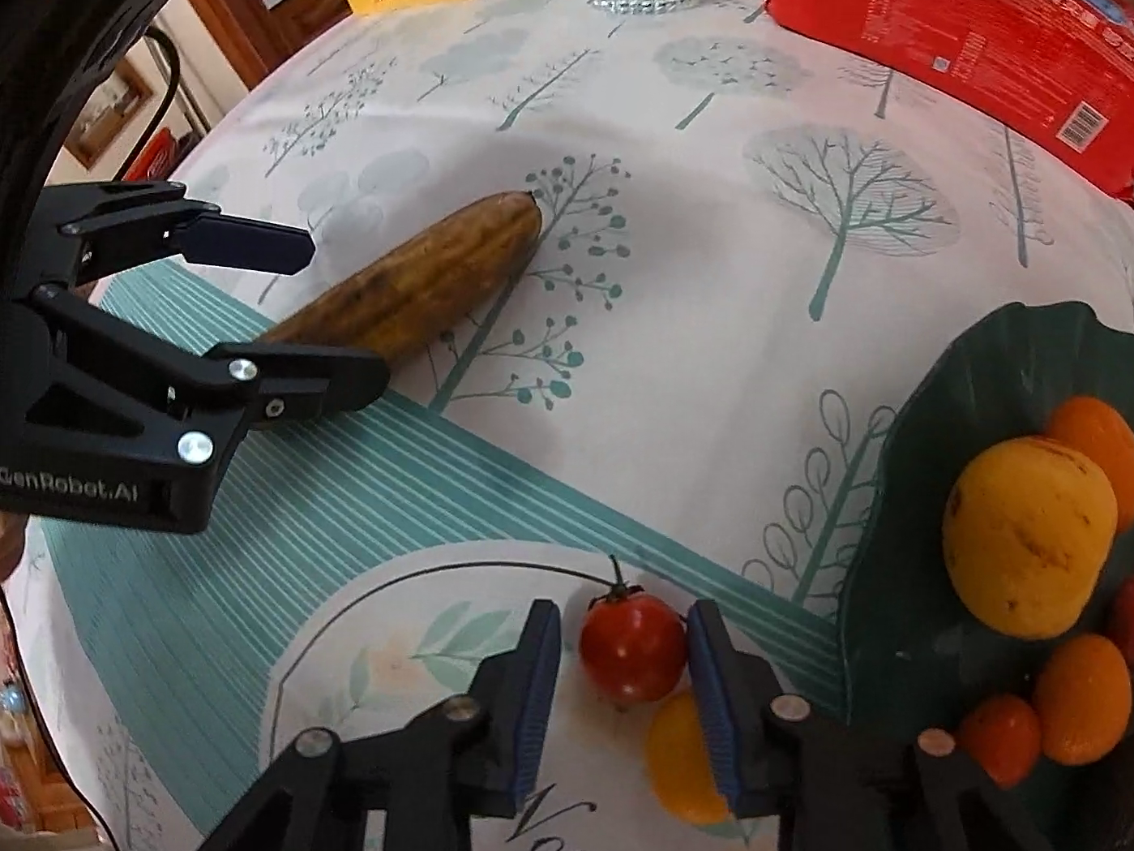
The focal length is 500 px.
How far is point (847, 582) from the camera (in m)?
0.11
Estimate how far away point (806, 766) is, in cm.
6.3
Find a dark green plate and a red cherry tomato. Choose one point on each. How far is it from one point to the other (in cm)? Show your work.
Dark green plate: pixel (920, 660), depth ≈ 11.1 cm
Red cherry tomato: pixel (631, 634), depth ≈ 11.3 cm
Gap in the image plane ≈ 8.0 cm
Depth gap = 11.3 - 11.1 = 0.2 cm
Total distance = √(gap in the image plane² + depth gap²) = √(8.0² + 0.2²) = 8.0 cm
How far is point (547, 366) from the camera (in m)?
0.15
